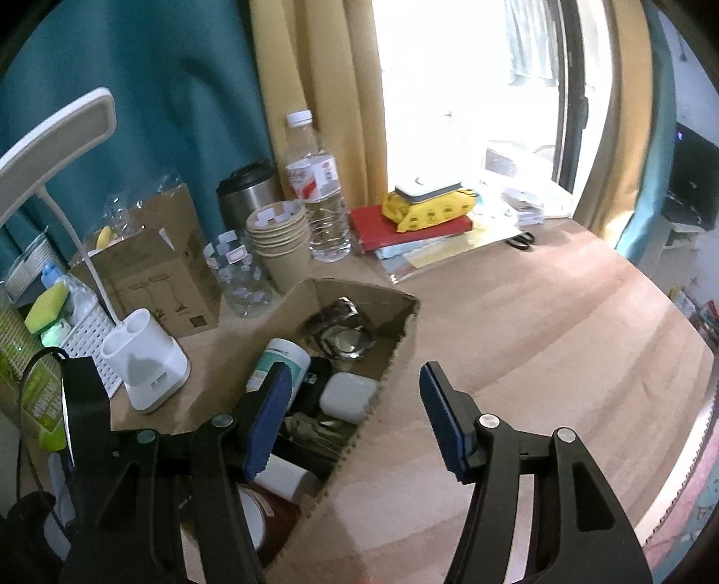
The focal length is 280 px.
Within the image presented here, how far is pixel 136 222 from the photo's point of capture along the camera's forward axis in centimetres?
28.1

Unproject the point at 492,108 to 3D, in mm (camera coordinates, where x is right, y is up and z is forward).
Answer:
(1129, 1526, 1712)

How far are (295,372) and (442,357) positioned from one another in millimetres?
148

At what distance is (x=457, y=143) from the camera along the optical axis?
1929 mm

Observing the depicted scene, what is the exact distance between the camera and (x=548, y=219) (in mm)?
437

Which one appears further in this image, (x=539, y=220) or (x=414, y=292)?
(x=539, y=220)

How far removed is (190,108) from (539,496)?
46.6 centimetres

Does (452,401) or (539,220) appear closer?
(452,401)

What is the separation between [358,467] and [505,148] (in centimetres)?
256.5

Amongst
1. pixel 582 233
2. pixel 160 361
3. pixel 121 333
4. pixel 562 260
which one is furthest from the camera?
pixel 582 233

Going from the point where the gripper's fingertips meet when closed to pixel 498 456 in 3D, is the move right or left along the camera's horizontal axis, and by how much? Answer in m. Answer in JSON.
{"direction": "right", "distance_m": 0.038}

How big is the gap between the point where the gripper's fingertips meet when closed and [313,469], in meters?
0.119

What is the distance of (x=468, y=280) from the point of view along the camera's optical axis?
35.1cm

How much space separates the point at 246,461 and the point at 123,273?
32.0cm

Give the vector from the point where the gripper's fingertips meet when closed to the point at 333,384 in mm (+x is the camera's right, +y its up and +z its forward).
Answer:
(-20, -41, 100)

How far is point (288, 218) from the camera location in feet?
1.073

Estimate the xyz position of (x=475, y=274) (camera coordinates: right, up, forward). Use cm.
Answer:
(16.5, 2.7, 35.7)

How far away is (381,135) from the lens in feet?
1.237

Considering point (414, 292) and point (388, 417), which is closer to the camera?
point (388, 417)

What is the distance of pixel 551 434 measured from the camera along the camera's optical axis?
0.183 metres

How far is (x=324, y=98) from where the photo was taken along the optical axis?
31.6cm

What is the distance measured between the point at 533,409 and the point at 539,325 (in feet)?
0.365

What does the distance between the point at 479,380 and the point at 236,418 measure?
23.6 cm

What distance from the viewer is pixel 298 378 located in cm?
22.7

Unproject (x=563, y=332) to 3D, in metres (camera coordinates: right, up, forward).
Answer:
(0.247, -0.046, 0.260)

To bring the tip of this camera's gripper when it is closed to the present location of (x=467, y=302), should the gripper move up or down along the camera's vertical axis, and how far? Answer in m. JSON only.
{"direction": "up", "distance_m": 0.025}

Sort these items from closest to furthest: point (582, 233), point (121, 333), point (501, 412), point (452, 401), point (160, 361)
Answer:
point (452, 401)
point (501, 412)
point (121, 333)
point (160, 361)
point (582, 233)
